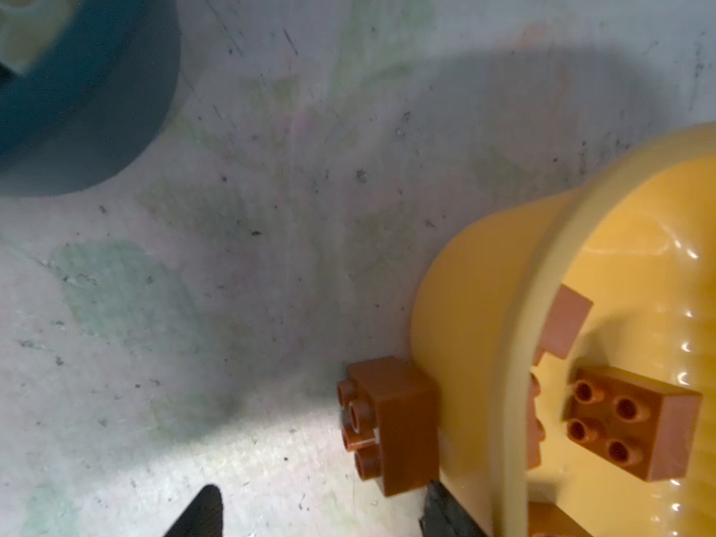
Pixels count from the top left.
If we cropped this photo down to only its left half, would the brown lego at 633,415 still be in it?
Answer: no
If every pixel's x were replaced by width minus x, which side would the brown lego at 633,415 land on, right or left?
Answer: left
